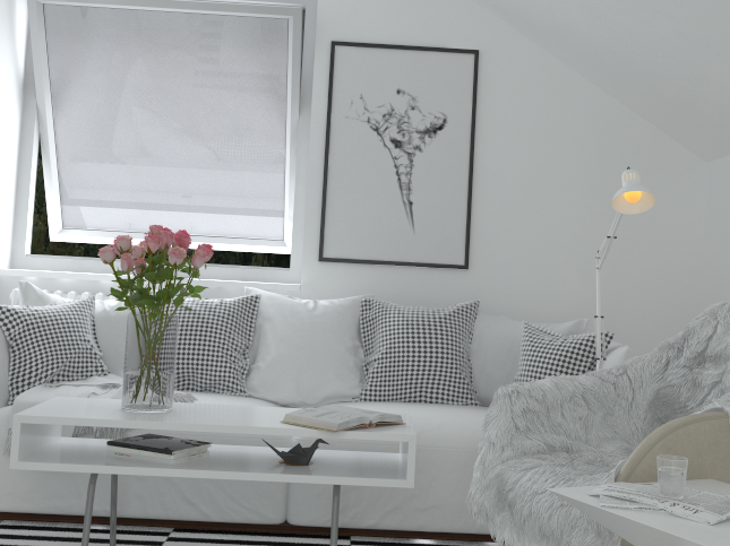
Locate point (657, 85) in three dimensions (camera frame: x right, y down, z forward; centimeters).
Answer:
(128, -82, 433)

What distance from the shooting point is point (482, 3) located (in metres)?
4.79

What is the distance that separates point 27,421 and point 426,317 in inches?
72.6

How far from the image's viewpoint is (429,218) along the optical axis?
483 centimetres

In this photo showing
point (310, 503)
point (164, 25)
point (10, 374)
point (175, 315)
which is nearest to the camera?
point (175, 315)

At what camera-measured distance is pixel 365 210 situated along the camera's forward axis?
4.82 metres

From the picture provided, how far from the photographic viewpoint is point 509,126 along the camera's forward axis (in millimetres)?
4842

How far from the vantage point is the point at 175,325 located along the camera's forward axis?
3.28m

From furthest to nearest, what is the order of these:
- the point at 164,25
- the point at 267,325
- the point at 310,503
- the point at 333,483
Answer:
the point at 164,25 > the point at 267,325 > the point at 310,503 > the point at 333,483

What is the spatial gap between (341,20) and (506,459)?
2.61m

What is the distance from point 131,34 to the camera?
189 inches

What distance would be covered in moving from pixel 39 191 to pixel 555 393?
7.10 metres

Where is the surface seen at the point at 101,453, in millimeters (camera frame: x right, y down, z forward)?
(-833, 570, 3231)

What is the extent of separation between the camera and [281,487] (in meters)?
3.76

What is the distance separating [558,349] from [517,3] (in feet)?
5.27

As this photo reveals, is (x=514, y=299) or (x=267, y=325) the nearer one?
(x=267, y=325)

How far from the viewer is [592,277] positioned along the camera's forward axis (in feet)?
15.9

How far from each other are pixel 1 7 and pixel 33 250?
16.1 feet

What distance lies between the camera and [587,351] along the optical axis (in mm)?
3948

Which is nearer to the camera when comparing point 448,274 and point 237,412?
point 237,412

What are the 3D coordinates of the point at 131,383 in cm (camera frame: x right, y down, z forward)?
(-74, 35, 323)

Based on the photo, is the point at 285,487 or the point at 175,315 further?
the point at 285,487

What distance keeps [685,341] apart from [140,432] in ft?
6.43
